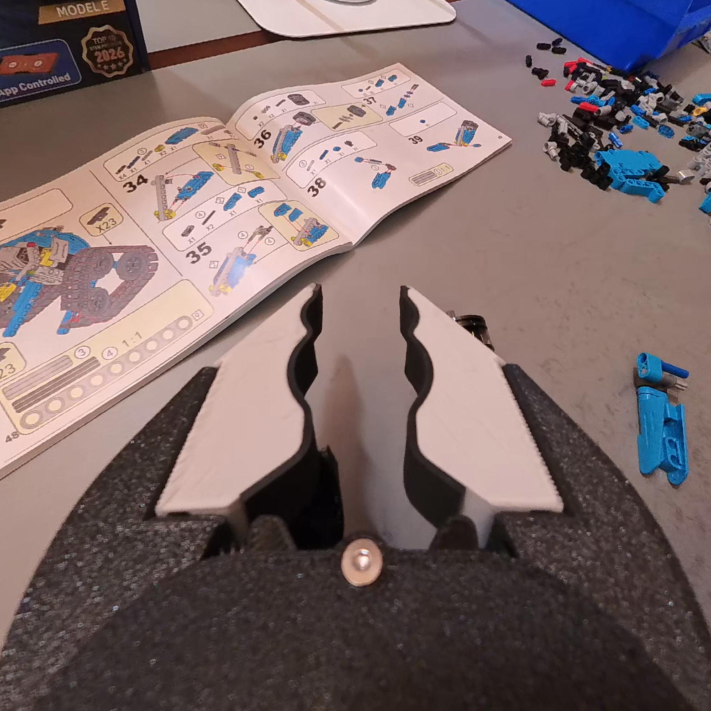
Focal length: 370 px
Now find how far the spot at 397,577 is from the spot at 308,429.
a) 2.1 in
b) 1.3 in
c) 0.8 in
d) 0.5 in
b)
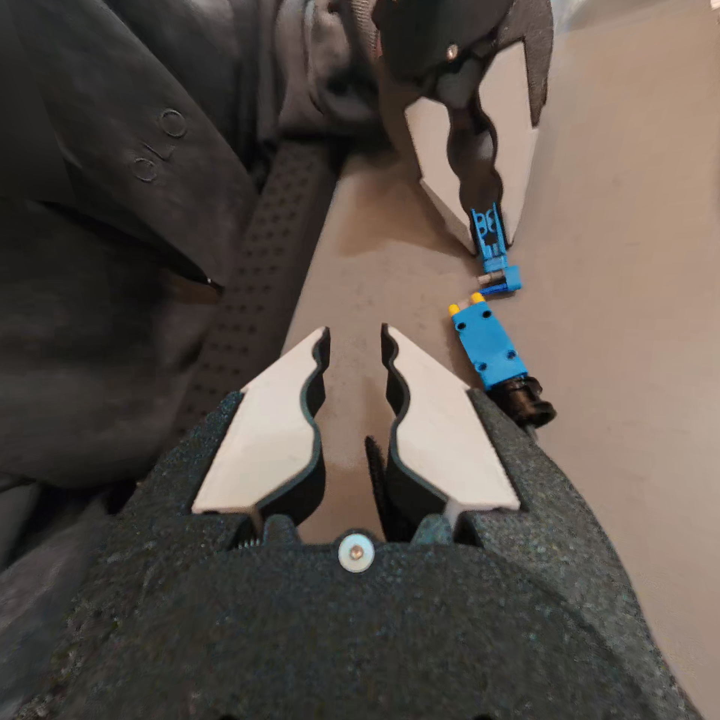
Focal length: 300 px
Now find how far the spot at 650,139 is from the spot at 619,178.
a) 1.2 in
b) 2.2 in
a)
